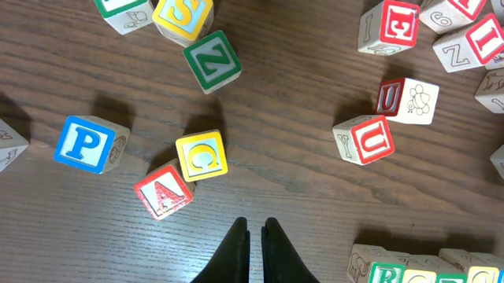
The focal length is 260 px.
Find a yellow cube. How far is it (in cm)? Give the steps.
Pixel: (200, 146)
Edge pixels: (197, 134), (207, 178)
Size in pixels = √((207 − 197)² + (178 − 134)²) = 45 px
True size ≈ 3.0 cm
Depth = focal length × true size ÷ size in pixels = 260 × 3.0 ÷ 45 = 17.3 cm
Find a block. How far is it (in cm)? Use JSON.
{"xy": [93, 138], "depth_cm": 15.9}
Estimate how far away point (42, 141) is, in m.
0.182
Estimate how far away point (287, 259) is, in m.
0.066
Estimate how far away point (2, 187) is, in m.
0.181
